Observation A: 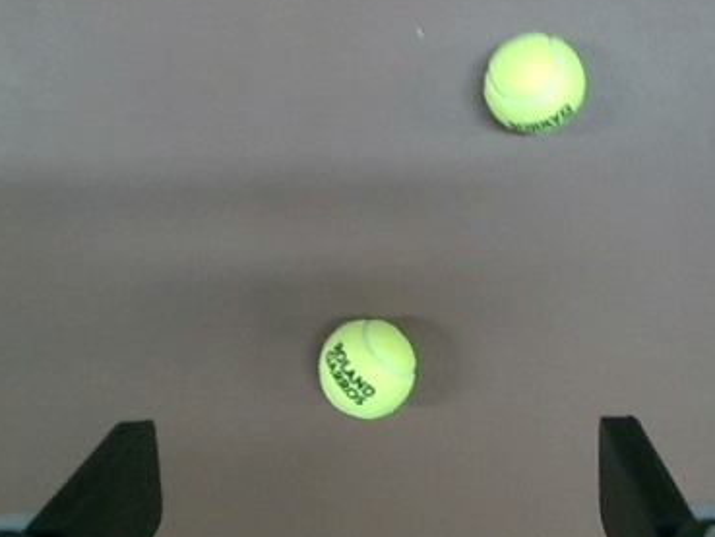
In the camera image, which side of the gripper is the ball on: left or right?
right

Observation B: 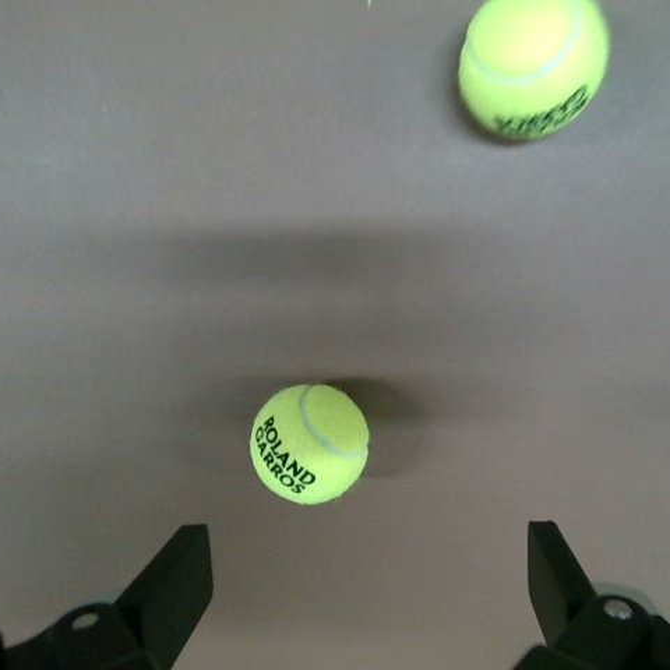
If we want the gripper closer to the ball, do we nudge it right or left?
right

